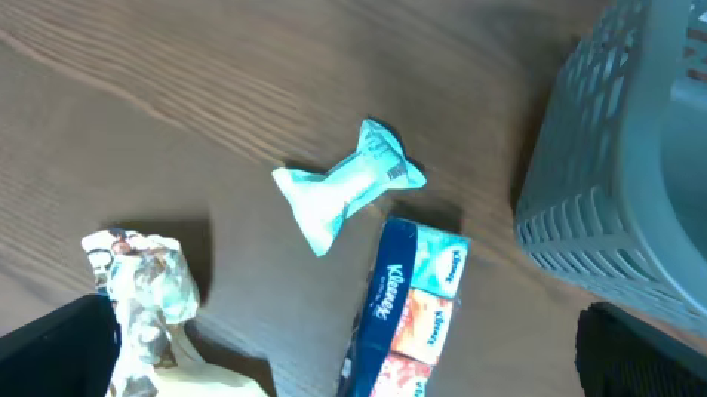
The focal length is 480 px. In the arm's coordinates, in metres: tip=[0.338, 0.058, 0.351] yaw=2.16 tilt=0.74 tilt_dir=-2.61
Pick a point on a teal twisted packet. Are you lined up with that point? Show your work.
Teal twisted packet: pixel (347, 184)
Where the gripper would land, going straight down: (323, 302)
Gap right in the picture: about 0.019 m
Gap up in the picture: about 0.102 m
Picture right, in the arm's axes = (cos(yaw), sin(yaw)) = (cos(2.16), sin(2.16)) = (-0.556, 0.831)
Picture up, in the arm's axes = (-sin(yaw), cos(yaw)) = (-0.831, -0.556)
Move = gap right * picture right + gap up * picture up = 0.019 * (-0.556, 0.831) + 0.102 * (-0.831, -0.556) = (-0.095, -0.041) m
Target = tip + move = (0.338, 0.058) + (-0.095, -0.041) = (0.243, 0.017) m
Length of the move = sqrt((-0.095)^2 + (-0.041)^2) = 0.103 m
Lined up (within 0.02 m)? 0.103 >= 0.02, so no
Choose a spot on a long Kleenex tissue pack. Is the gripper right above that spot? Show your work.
Long Kleenex tissue pack: pixel (406, 317)
Where the gripper would land, going straight down: (323, 302)
Gap right in the picture: about 0.066 m
Gap up in the picture: about -0.011 m
Picture right, in the arm's axes = (cos(yaw), sin(yaw)) = (cos(2.16), sin(2.16)) = (-0.556, 0.831)
Picture up, in the arm's axes = (-sin(yaw), cos(yaw)) = (-0.831, -0.556)
Move = gap right * picture right + gap up * picture up = 0.066 * (-0.556, 0.831) + (-0.011) * (-0.831, -0.556) = (-0.028, 0.061) m
Target = tip + move = (0.338, 0.058) + (-0.028, 0.061) = (0.310, 0.119) m
Length of the move = sqrt((-0.028)^2 + 0.061^2) = 0.067 m
Lined up (within 0.02 m)? 0.067 >= 0.02, so no
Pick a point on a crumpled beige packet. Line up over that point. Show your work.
Crumpled beige packet: pixel (144, 302)
Where the gripper would land, going straight down: (323, 302)
Gap right in the picture: about -0.145 m
Gap up in the picture: about -0.001 m
Picture right, in the arm's axes = (cos(yaw), sin(yaw)) = (cos(2.16), sin(2.16)) = (-0.556, 0.831)
Picture up, in the arm's axes = (-sin(yaw), cos(yaw)) = (-0.831, -0.556)
Move = gap right * picture right + gap up * picture up = -0.145 * (-0.556, 0.831) + (-0.001) * (-0.831, -0.556) = (0.081, -0.120) m
Target = tip + move = (0.338, 0.058) + (0.081, -0.120) = (0.419, -0.062) m
Length of the move = sqrt(0.081^2 + (-0.120)^2) = 0.145 m
Lined up before moving (within 0.02 m)? 0.145 >= 0.02, so no
